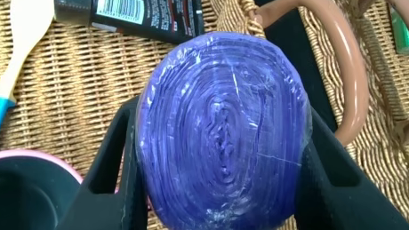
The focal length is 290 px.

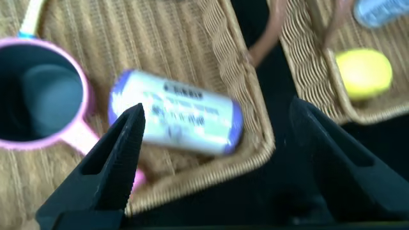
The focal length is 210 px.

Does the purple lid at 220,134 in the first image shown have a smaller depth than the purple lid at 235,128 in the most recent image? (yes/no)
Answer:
yes
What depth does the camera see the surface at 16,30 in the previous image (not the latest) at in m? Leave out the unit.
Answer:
0.229
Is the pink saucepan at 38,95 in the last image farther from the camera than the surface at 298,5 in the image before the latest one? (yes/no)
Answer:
yes
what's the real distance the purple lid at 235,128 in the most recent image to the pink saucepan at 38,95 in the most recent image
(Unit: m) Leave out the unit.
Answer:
0.206
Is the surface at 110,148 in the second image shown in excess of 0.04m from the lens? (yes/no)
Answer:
yes
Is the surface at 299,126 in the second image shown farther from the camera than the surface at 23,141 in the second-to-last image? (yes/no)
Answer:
no
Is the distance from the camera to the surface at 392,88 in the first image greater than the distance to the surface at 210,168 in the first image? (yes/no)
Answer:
yes
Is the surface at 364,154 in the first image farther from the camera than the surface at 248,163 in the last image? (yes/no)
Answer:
yes
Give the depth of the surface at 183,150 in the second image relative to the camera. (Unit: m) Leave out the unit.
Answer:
0.239
